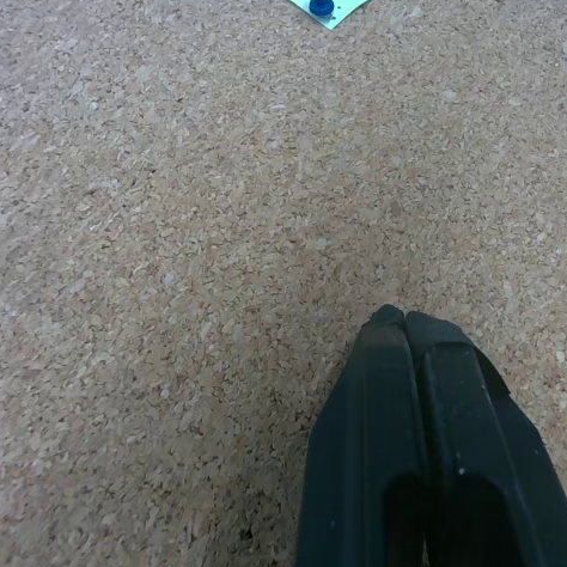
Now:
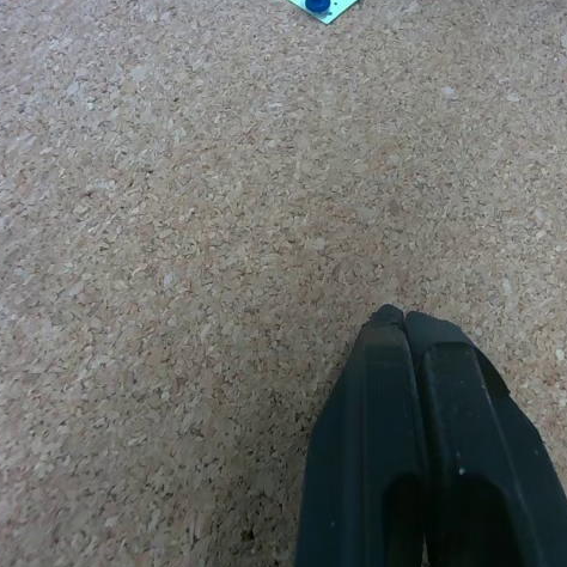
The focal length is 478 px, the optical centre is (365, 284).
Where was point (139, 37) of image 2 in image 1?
[144, 38]
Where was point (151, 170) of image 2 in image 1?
[154, 169]
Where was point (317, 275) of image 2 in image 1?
[318, 275]
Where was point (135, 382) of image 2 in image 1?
[135, 379]
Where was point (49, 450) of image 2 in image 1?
[47, 446]
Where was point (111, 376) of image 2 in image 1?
[111, 373]
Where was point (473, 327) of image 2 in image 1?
[473, 328]
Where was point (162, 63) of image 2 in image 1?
[166, 65]
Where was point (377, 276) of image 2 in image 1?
[378, 277]
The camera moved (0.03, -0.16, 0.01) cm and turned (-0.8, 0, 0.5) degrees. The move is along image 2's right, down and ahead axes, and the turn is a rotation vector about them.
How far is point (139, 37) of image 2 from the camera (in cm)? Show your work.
In image 1: (144, 38)
Lens distortion: small
Corrected for the turn = (144, 38) rotated by (0.8, 0, -0.5) degrees = (140, 31)
Parallax in y = 31 - 37 = -6 px, too small to triangulate
Depth by eye ≈ 14.0 cm
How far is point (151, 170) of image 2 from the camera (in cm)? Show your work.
In image 1: (154, 169)
Lens distortion: small
Corrected for the turn = (154, 169) rotated by (0.8, 0, -0.5) degrees = (152, 164)
Parallax in y = 164 - 170 = -6 px, too small to triangulate
Depth by eye ≈ 12.2 cm
